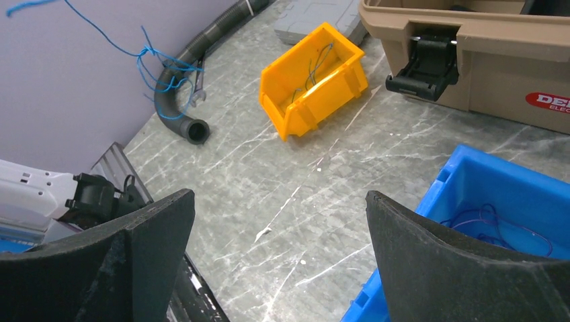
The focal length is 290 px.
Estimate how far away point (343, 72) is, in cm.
43.7
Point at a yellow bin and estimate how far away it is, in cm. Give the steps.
Location: (323, 90)
Opposite edges: (268, 115), (357, 47)
Span in the image = sqrt((357 - 268)^2 + (115 - 47)^2) = 112 px
True span ≈ 18.4 cm
Distance from the camera = focal length * true span / span in the image = 290 * 18.4 / 112 = 47.6 cm
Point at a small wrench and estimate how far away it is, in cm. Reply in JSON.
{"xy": [198, 95], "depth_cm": 70.9}
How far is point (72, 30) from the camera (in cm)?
62.3
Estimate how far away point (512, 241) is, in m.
0.310
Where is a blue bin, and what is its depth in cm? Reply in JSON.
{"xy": [480, 179], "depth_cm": 28.1}
